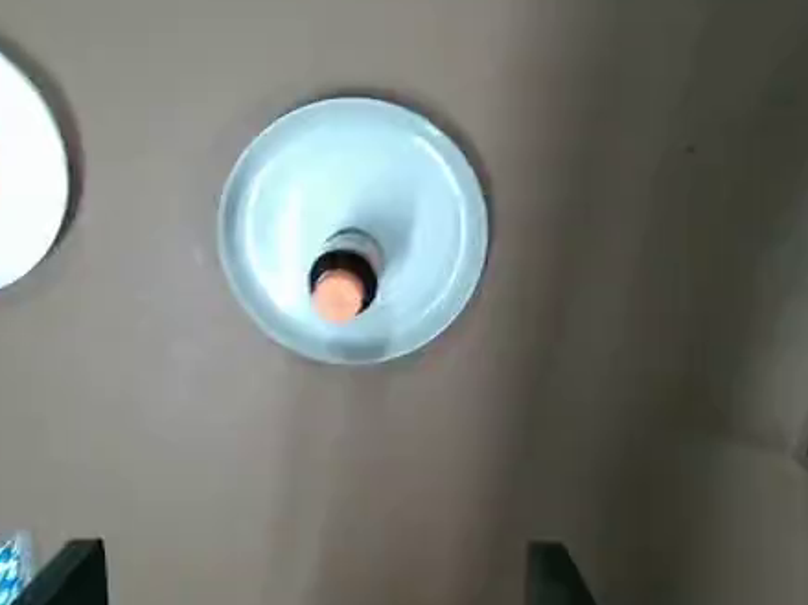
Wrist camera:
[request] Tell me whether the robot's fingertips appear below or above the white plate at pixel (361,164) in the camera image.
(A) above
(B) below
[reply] B
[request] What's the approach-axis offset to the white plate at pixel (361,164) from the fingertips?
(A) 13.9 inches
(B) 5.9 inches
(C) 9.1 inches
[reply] A
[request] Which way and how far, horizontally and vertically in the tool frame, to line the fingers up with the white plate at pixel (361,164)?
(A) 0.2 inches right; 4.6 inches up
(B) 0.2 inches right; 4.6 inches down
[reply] A
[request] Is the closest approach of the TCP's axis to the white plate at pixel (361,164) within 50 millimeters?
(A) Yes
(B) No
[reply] B
